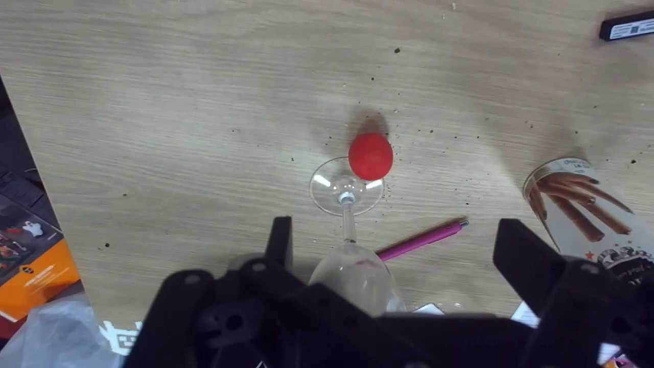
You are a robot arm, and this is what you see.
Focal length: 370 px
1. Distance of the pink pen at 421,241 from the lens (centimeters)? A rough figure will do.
43 cm
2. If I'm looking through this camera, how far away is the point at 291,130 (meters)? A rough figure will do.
0.36 m
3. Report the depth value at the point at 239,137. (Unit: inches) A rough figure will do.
14 in
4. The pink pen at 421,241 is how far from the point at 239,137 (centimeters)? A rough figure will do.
23 cm
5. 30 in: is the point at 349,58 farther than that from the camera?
no
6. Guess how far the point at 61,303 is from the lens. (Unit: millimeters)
700 mm
